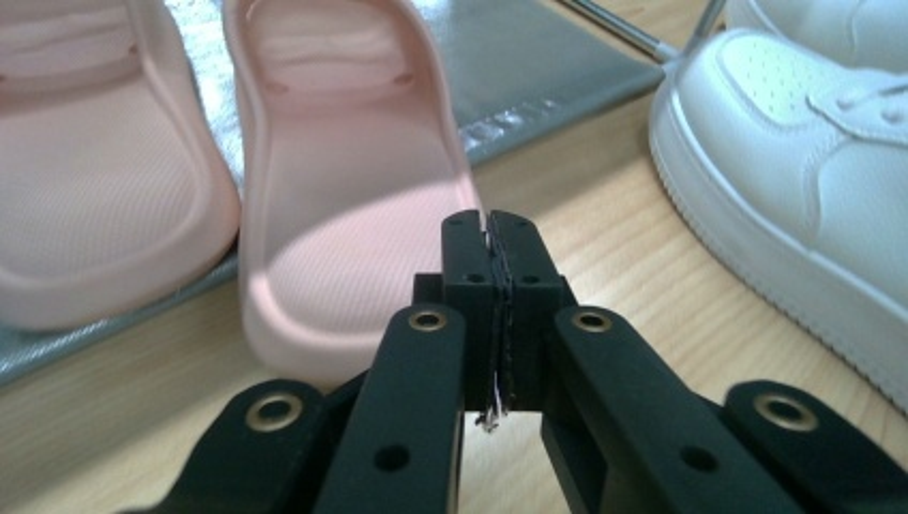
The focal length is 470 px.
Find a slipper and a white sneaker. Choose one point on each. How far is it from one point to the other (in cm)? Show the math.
Slipper: pixel (358, 168), depth ≈ 18.2 cm
White sneaker: pixel (780, 125), depth ≈ 19.5 cm
Offset across the image ≈ 17.7 cm
Depth offset = 19.5 - 18.2 = 1.3 cm
Total distance = √(offset across the image² + depth offset²) = √(17.7² + 1.3²) = 17.7 cm
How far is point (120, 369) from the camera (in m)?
0.16
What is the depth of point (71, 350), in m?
0.16
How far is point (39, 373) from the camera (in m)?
0.16
